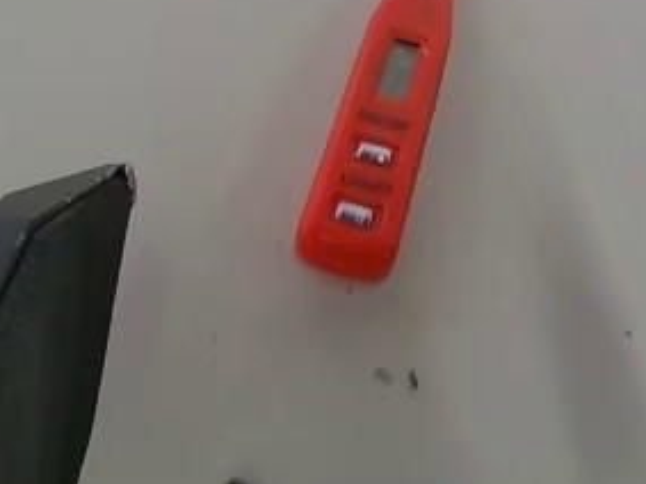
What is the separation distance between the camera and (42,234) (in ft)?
0.255

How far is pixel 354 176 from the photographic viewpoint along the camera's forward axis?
0.160 meters

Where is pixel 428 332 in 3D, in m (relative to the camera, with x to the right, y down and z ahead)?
(0.019, 0.016, 0.164)

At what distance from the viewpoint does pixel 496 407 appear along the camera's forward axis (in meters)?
0.158

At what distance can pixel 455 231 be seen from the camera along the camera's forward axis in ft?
0.577

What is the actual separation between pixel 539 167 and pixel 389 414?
0.063 m

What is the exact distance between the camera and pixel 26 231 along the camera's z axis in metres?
0.076

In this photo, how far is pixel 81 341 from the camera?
0.287 ft

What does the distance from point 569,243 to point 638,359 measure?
0.085 ft

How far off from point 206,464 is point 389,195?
54 millimetres

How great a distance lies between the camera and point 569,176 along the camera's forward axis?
185 millimetres

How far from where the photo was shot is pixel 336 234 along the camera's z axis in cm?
15.4

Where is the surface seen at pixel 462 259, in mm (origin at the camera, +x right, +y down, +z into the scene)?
(27, 3, 172)

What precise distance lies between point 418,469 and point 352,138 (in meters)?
0.058

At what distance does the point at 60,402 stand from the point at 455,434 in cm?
8.8

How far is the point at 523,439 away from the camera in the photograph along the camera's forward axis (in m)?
0.155

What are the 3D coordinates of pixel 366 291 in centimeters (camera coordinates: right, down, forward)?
(0.8, 0.9, 16.7)
